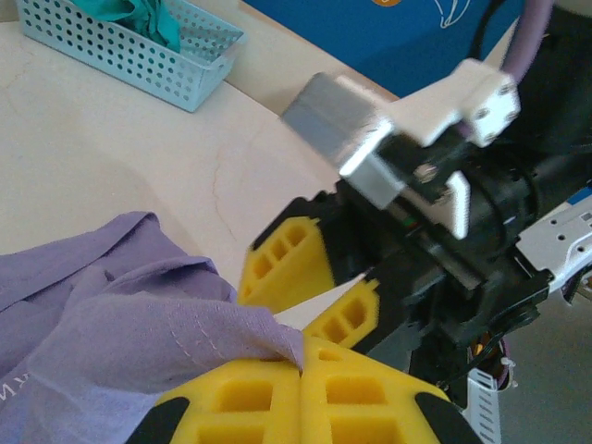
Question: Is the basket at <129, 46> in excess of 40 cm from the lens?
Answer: Yes

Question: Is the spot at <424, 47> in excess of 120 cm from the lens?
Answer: No

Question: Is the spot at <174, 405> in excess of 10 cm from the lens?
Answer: No

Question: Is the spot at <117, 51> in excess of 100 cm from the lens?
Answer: No

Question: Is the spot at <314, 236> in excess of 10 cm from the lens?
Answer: Yes

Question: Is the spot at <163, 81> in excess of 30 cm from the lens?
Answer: Yes

